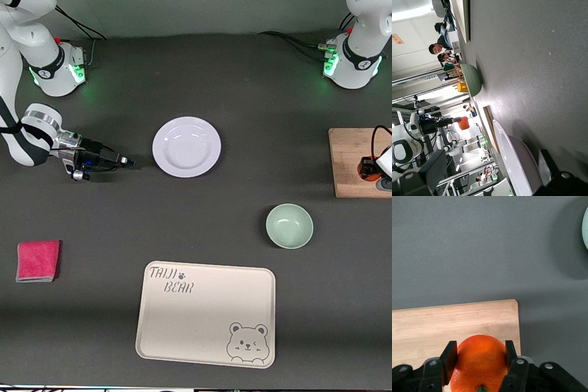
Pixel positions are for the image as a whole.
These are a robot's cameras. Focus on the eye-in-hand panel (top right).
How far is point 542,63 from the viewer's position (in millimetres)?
139

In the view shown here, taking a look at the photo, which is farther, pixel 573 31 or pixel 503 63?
pixel 503 63

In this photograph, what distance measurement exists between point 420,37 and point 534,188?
4.18 metres

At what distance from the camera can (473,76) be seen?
561mm

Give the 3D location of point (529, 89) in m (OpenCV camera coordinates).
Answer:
(0.047, -0.010, 0.187)

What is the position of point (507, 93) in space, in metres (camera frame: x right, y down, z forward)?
(0.032, -0.009, 0.290)

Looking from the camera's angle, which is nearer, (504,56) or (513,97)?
(504,56)

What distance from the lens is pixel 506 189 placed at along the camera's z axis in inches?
30.17

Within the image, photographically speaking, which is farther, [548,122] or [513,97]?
[513,97]

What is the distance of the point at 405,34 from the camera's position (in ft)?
11.44

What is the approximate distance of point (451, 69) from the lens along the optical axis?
1.21 m

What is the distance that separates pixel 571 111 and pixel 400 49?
14.887 feet

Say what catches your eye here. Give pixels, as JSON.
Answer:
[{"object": "plate", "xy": [515, 164]}]

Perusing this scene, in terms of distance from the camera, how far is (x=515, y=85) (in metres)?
0.23

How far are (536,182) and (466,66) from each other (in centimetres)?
45.3

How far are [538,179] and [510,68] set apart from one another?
16.5 centimetres

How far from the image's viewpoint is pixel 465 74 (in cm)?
55.4

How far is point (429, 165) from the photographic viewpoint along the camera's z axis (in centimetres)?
12.4
